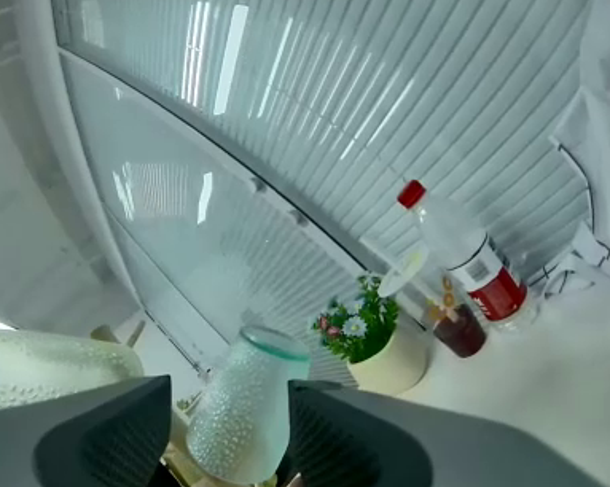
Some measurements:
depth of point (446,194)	35.1 cm
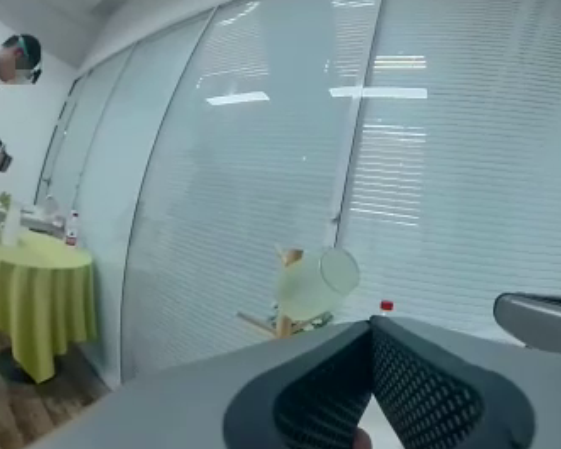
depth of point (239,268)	94.8 cm
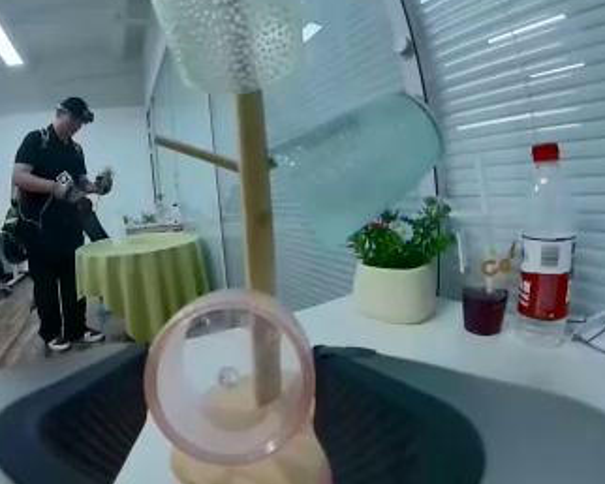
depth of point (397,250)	43.4 cm
